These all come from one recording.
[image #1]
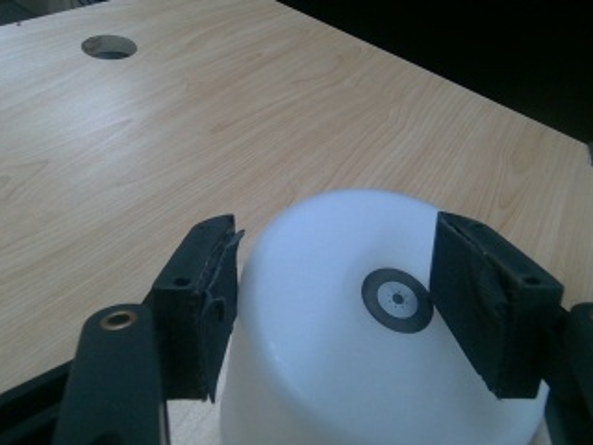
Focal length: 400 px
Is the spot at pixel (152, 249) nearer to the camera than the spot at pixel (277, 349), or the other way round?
spot at pixel (277, 349)
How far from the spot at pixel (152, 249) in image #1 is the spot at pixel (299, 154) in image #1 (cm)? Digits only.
14.3
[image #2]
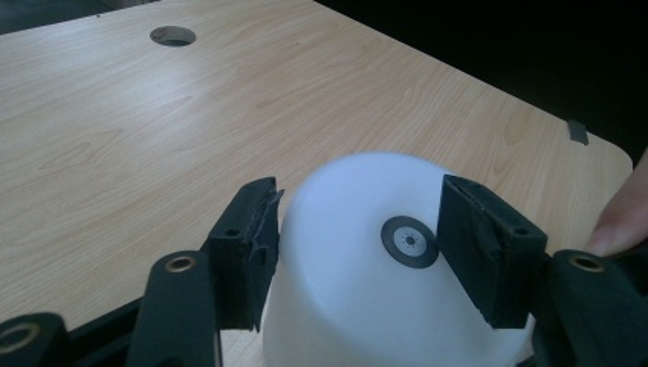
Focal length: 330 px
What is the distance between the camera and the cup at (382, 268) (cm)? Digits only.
8.3
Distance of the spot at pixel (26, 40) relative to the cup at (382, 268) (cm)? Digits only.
42.4
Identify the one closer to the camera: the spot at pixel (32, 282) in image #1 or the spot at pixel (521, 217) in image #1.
spot at pixel (32, 282) in image #1
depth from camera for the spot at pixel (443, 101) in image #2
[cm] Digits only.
40.1
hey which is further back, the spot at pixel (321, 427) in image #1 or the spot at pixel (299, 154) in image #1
spot at pixel (299, 154) in image #1
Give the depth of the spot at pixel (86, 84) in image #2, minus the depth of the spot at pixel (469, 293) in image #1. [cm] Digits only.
22.0
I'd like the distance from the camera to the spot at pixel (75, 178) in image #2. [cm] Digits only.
23.4
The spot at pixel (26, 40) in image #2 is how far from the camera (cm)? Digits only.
32.5
